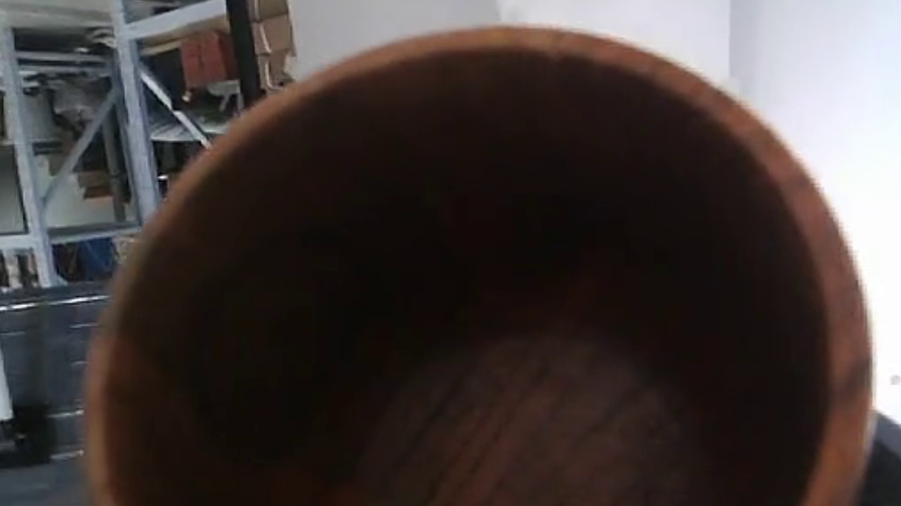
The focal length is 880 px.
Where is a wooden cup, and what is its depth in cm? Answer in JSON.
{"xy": [478, 396], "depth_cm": 12.5}
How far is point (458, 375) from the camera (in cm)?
12.6
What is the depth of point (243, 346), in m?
0.11
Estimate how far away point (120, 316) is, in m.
0.09
